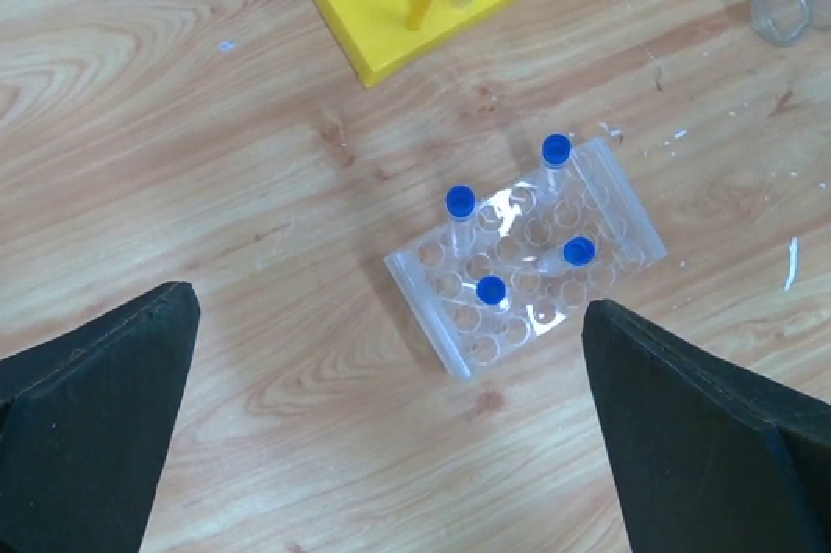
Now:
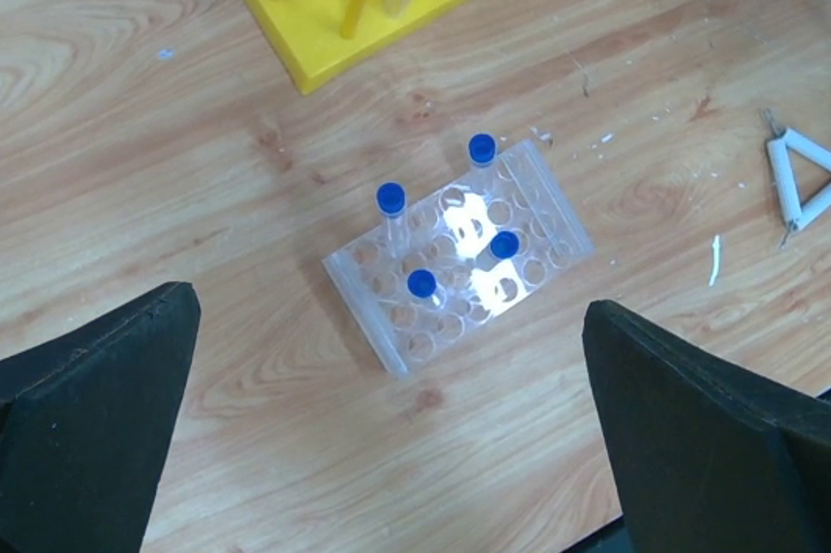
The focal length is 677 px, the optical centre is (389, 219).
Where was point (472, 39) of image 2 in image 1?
[541, 30]
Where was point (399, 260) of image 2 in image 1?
[462, 260]
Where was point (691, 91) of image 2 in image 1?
[771, 85]
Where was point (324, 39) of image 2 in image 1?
[389, 31]
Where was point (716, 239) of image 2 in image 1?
[793, 242]
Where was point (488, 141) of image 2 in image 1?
[562, 142]
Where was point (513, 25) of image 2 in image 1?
[584, 15]
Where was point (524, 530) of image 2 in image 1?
[583, 536]
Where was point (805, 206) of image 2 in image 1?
out of view
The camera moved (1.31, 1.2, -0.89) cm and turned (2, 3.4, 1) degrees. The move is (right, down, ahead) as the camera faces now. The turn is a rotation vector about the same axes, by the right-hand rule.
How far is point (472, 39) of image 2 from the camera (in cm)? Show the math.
Same point in image 1: (541, 30)
Lens distortion: small
Without the rotation = (541, 30) rotated by (-2, -3.4, -1) degrees = (495, 55)
Shift in x = 495 - 472 = 23 px
Pixels from centre = 495 - 389 = 106 px
Depth = (focal length × move right - pixels from centre × move ahead) / shift = (677 × 1.31 - 106 × (-0.89)) / 23 = (886.87 - (-94.34)) / 23 = 981.21 / 23 = 42.7 cm
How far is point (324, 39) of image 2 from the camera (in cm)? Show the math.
Same point in image 1: (389, 31)
Lens distortion: small
Without the rotation = (389, 31) rotated by (-2, -3.4, -1) degrees = (346, 56)
Shift in x = 346 - 324 = 22 px
Pixels from centre = 346 - 389 = -43 px
Depth = (focal length × move right - pixels from centre × move ahead) / shift = (677 × 1.31 - (-43) × (-0.89)) / 22 = (886.87 - 38.27) / 22 = 848.6 / 22 = 38.6 cm
